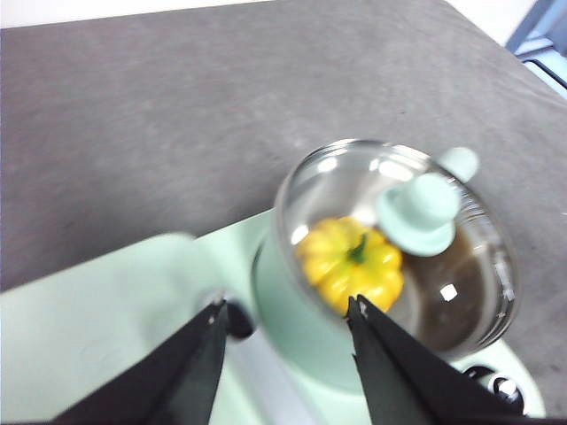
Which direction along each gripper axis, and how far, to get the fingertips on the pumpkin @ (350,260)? 0.040 meters to the right, 0.052 meters down and 0.125 meters forward
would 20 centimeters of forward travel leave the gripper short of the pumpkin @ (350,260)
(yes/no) no
